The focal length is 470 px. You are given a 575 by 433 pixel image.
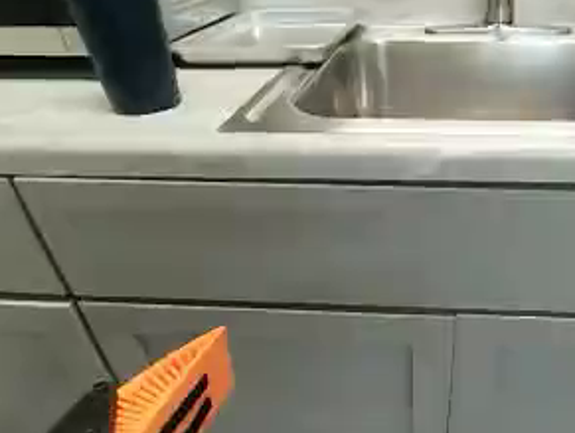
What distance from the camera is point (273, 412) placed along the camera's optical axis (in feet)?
2.193

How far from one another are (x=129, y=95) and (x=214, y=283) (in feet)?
0.725

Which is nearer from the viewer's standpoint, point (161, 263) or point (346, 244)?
point (346, 244)

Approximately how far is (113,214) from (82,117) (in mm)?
119

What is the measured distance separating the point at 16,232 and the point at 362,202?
0.387 meters

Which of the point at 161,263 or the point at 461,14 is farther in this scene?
the point at 461,14

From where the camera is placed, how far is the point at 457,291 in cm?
49.8

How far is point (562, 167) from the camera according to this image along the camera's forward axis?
398 millimetres

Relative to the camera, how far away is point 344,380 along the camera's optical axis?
606mm

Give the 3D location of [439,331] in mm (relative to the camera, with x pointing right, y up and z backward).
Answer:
(176, -136, -529)

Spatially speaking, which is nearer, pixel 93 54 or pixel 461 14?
pixel 93 54

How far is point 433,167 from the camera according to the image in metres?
0.435

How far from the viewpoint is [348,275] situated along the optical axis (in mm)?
524

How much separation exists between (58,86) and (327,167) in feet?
1.357

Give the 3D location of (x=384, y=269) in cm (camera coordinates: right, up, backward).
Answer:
(10.5, -5.9, -50.8)

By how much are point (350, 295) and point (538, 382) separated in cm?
27.1

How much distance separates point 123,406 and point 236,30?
0.845 m

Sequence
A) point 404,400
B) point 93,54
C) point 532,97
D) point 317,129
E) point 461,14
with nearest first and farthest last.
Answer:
point 317,129, point 93,54, point 404,400, point 532,97, point 461,14

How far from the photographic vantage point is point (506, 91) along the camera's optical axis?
0.800 m

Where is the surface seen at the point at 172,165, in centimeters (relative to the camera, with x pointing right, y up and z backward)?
(-10.8, 4.9, -51.8)

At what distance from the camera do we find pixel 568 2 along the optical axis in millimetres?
813

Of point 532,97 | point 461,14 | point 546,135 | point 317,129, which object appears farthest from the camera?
point 461,14

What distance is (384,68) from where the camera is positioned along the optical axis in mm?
853
